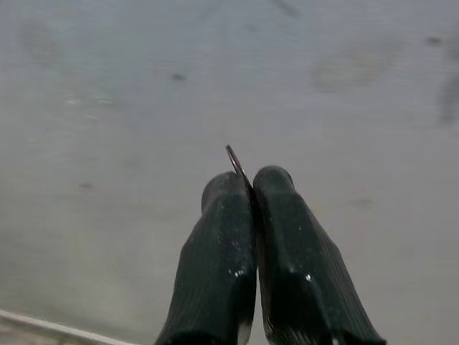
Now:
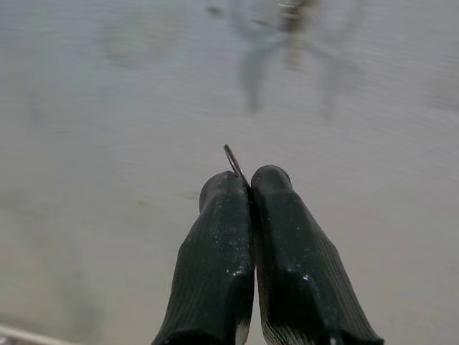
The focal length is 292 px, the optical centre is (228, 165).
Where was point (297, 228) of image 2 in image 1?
on the gripper
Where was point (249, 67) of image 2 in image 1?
[448, 104]
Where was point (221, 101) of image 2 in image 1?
[413, 132]
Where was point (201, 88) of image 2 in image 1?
[397, 122]
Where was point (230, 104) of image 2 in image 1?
[420, 134]
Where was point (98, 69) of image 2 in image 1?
[304, 109]
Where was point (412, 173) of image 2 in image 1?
out of view
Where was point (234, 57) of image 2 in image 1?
[437, 97]
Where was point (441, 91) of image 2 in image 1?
out of view
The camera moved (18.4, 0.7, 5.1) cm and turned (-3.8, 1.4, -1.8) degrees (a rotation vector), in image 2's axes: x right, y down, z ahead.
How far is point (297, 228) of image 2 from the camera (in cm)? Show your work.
Same point in image 1: it moves with the camera, so can't triangulate
Depth by eye ~ 6.5 cm
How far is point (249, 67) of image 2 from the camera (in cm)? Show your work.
Same point in image 1: (448, 104)
Lens distortion: small
With the camera's turn undone = (448, 104) rotated by (3.8, -1.4, 1.8) degrees = (442, 92)
Shift in x = 442 - 249 = 193 px
Pixels from centre = 442 - 228 = 214 px
Depth = (focal length * move right - pixels from centre * move ahead) / shift = (292 * 18.4 - 214 * 5.1) / 193 = (5372.8 - 1091.4) / 193 = 4281.4 / 193 = 22.2 cm
